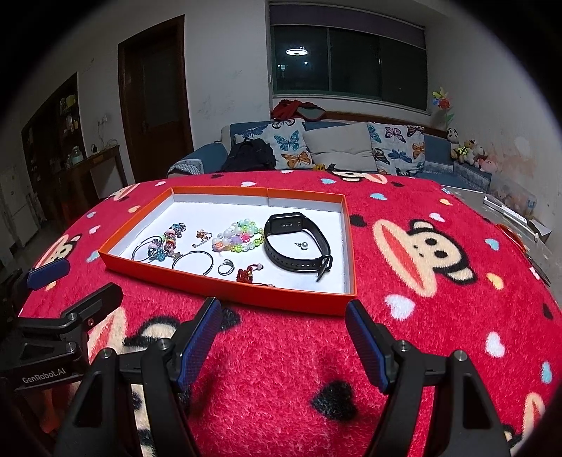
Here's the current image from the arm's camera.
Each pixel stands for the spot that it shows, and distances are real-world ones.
The vector from the spot at pixel column 177, row 277 to the spot at pixel column 323, row 379 has a length of 15.4 cm.
The direct distance between the spot at pixel column 408, row 169 and the spot at pixel column 441, row 194 works out to 150.8 cm.
As the crow flies, the spot at pixel column 379, row 319 to the spot at pixel column 163, row 273 is 20.5 cm.
The scene depth at the spot at pixel column 163, row 273 is 18.5 cm.
The camera is separated from the spot at pixel column 408, row 169 by 158.6 cm.
Along the camera's viewing axis, the spot at pixel column 441, row 194 is 38.7 cm out.
The offset in depth of the spot at pixel column 116, row 123 relative to the spot at pixel column 323, row 379 is 151.4 cm.
